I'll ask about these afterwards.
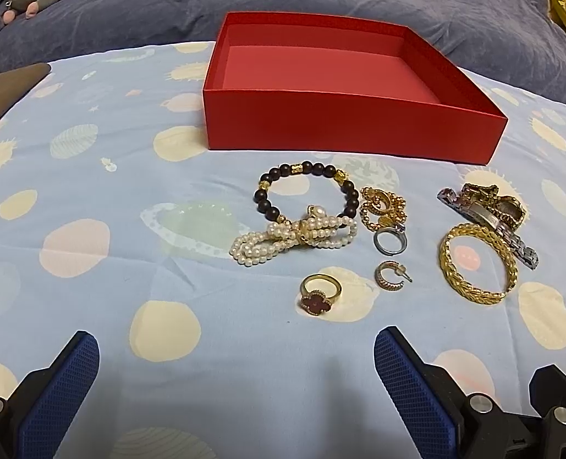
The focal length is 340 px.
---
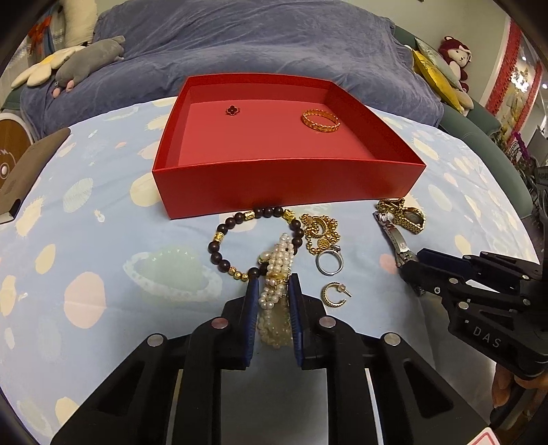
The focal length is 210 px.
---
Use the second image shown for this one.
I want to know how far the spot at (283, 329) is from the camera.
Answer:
It's 4.5 in away.
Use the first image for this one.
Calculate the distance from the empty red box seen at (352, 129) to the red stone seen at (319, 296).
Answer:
Looks like 5.0 in.
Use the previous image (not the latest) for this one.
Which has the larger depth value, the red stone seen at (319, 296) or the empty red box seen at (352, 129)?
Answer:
The empty red box is further away.
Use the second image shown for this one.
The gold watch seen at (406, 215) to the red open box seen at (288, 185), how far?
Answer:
Around 4.9 in.
